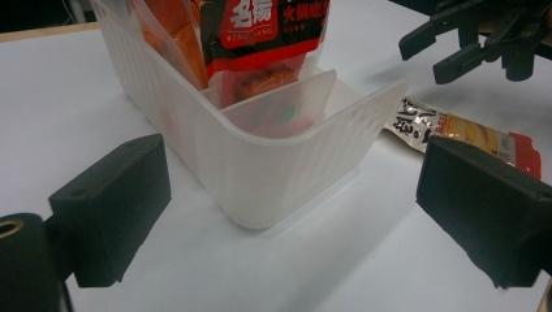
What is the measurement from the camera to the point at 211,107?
5.10 inches

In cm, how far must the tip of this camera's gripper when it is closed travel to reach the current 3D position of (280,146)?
1.4

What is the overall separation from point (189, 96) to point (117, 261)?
0.092 m

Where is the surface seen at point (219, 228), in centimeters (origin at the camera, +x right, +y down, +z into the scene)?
(-3.8, 4.8, 18.8)

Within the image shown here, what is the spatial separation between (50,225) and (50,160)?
0.195 m

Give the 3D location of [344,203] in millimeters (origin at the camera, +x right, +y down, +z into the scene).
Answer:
(52, 36, 216)

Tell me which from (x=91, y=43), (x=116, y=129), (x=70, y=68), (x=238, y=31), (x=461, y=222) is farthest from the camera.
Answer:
(x=91, y=43)

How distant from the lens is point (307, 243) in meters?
0.188

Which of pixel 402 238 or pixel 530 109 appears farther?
pixel 530 109

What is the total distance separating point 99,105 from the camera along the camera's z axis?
26.3 cm

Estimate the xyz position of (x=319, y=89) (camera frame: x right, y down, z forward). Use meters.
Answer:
(0.036, -0.055, 0.231)

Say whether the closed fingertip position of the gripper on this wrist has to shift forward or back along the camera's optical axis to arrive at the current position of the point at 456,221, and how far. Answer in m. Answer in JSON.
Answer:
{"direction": "back", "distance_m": 0.028}

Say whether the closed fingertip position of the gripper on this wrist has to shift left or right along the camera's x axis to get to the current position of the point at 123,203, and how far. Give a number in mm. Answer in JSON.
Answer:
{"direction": "left", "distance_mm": 42}

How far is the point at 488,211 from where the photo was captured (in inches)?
2.77

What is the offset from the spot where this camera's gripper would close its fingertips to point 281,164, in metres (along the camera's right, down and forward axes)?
(-0.002, 0.009, 0.026)

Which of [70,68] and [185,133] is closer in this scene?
[185,133]

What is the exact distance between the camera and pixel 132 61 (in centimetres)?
20.2

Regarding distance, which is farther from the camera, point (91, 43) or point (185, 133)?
point (91, 43)

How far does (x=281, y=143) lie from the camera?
0.397 feet

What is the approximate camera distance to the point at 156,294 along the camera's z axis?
155mm

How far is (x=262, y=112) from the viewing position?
0.199 metres

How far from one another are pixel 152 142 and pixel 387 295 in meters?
0.161

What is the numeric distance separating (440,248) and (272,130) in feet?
0.489

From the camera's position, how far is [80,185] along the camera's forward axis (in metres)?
0.064

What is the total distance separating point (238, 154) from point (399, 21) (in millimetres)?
557

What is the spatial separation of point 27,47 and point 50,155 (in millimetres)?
197

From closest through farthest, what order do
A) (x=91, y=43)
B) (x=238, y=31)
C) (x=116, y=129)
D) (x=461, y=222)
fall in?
(x=461, y=222)
(x=238, y=31)
(x=116, y=129)
(x=91, y=43)
